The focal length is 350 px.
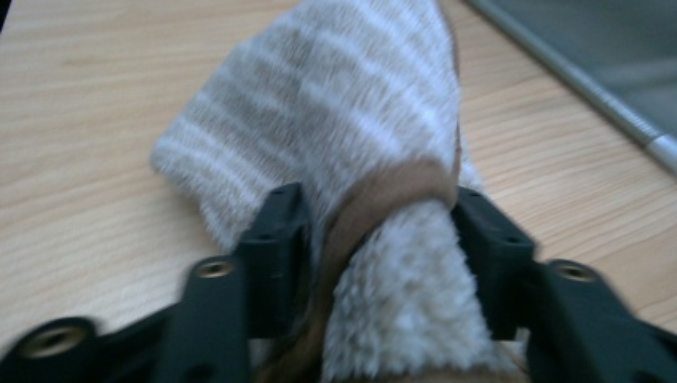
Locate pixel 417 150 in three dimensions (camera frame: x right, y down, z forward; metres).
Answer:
(0.019, -0.010, 0.084)

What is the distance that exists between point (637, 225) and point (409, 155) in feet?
0.456

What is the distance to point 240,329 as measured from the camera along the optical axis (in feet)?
0.178

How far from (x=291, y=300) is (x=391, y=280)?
2.6cm

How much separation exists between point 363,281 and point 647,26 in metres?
0.374

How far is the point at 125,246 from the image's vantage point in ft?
0.428

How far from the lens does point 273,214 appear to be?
0.085 m

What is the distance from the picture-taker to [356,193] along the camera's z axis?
0.263 feet

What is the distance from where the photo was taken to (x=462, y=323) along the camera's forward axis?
6.3 centimetres

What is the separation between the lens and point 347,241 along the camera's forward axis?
0.077 m

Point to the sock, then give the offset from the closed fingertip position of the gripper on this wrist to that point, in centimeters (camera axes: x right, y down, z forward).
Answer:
(336,102), offset (-1.0, -3.1, -2.1)

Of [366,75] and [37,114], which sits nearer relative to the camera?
[366,75]

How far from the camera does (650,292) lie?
13.3 centimetres

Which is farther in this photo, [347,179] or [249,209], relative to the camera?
[249,209]

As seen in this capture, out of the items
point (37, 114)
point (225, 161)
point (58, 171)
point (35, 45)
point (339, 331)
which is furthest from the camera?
point (35, 45)

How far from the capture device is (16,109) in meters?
0.174

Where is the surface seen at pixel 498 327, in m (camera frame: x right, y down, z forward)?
(0.035, 0.029, 0.075)

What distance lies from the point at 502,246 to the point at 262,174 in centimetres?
7.9
